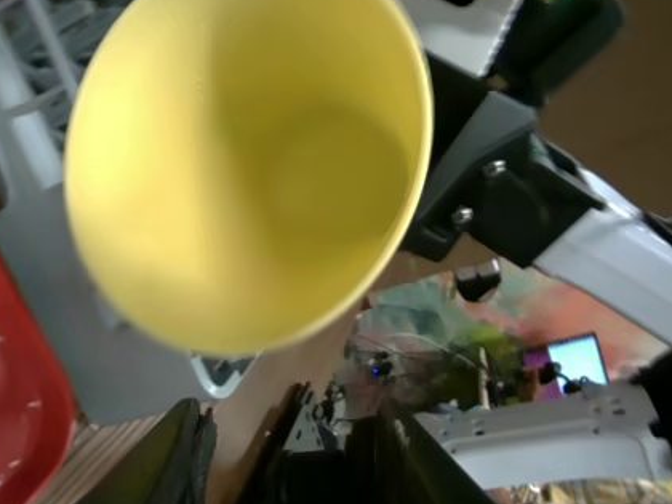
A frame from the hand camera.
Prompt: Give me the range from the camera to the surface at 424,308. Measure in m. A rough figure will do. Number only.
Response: 2.4

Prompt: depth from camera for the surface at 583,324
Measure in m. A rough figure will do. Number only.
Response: 2.3

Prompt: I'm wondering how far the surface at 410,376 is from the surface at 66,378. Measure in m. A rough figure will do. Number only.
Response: 2.3

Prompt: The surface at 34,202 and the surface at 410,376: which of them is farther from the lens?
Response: surface at 410,376

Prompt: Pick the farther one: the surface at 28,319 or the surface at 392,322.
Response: surface at 392,322

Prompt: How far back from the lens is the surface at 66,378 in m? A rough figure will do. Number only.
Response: 0.3

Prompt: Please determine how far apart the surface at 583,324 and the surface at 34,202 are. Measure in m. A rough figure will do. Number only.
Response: 2.3

